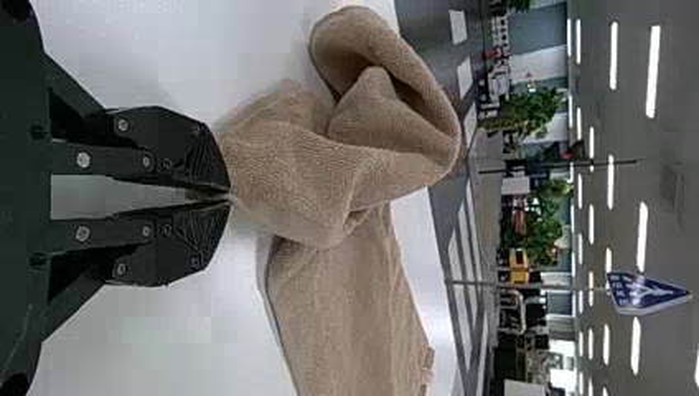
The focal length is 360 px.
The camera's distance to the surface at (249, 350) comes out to 0.24 metres.
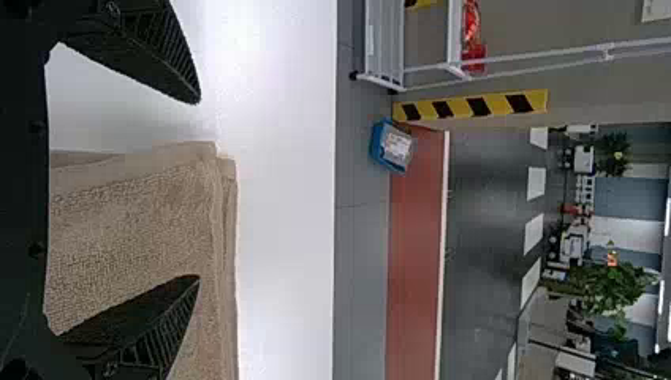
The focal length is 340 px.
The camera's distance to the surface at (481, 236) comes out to 3.73 metres.
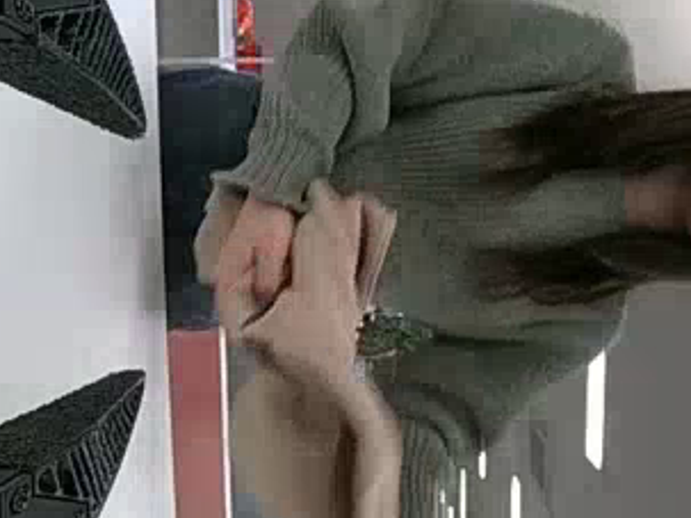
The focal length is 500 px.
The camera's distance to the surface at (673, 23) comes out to 1.86 metres.
